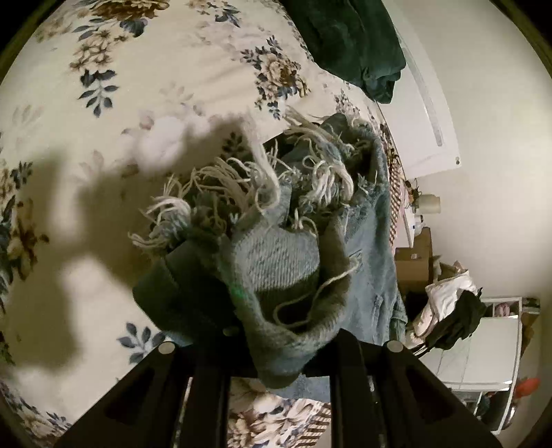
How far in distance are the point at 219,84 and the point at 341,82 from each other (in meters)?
0.667

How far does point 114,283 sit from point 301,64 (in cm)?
75.7

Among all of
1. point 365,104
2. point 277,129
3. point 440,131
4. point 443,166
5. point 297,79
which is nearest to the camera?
point 277,129

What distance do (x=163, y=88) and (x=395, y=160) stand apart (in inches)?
53.75

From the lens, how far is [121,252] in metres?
0.233

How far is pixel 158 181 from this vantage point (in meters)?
0.271

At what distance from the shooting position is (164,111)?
0.267 metres

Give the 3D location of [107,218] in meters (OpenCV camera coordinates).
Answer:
(-0.234, -0.020, 0.219)

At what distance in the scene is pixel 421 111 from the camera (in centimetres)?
104.8

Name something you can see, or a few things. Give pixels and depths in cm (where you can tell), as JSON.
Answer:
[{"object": "dark green garment", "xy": [348, 41]}, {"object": "floral bedspread", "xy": [155, 86], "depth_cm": 24.8}]

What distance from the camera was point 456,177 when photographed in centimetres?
127.1

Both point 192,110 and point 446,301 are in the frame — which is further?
point 446,301

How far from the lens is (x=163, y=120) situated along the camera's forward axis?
0.881 ft

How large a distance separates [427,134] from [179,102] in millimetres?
1619

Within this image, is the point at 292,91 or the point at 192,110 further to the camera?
the point at 292,91

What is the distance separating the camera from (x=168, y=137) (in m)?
0.278

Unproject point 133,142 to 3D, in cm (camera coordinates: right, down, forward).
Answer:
(-21.7, -13.6, 23.9)

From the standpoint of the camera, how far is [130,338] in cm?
22.7
